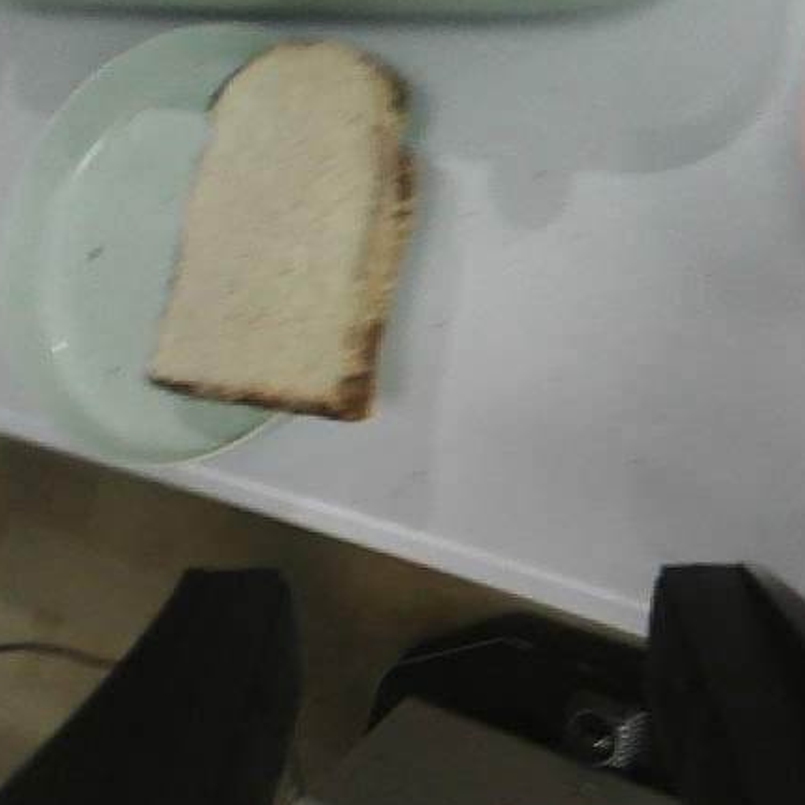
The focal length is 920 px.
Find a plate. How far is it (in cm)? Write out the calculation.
Location: (98, 202)
Edges: (137, 47), (137, 462)
Size in the image = 462 - 47 = 415 px
Real size ≈ 17.6 cm
Distance = focal length * real size / size in the image = 920 * 17.6 / 415 = 39.0 cm
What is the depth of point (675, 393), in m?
0.291
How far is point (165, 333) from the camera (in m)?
0.355
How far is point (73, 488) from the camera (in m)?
1.470
